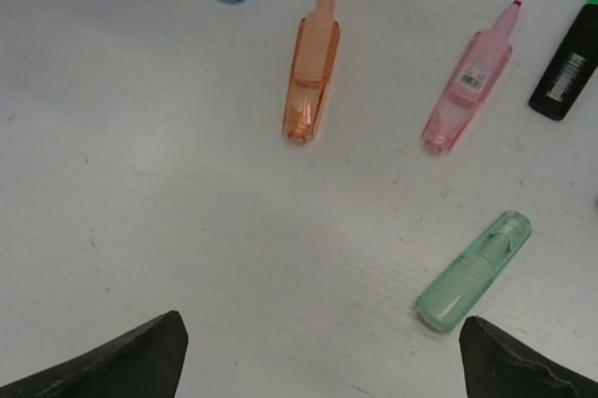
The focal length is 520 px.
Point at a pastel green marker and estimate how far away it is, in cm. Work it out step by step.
Pixel: (454, 293)
Edges: (425, 323), (528, 220)
Size in pixels = sqrt((528 - 425)^2 + (323 - 220)^2) = 146 px
True size: about 8.7 cm
Depth = focal length * true size / size in pixels = 520 * 8.7 / 146 = 31.0 cm
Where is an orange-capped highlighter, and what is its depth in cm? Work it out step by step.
Pixel: (318, 39)
Edges: (293, 55), (333, 64)
Size in pixels = sqrt((333 - 293)^2 + (64 - 55)^2) = 41 px
True size: about 2.6 cm
Depth = focal length * true size / size in pixels = 520 * 2.6 / 41 = 33.0 cm
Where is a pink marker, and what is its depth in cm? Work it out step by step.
Pixel: (485, 56)
Edges: (458, 67), (492, 86)
Size in pixels = sqrt((492 - 458)^2 + (86 - 67)^2) = 39 px
True size: about 2.5 cm
Depth = focal length * true size / size in pixels = 520 * 2.5 / 39 = 33.3 cm
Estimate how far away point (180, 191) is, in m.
0.335
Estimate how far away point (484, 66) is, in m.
0.320
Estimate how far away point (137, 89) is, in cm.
35.0
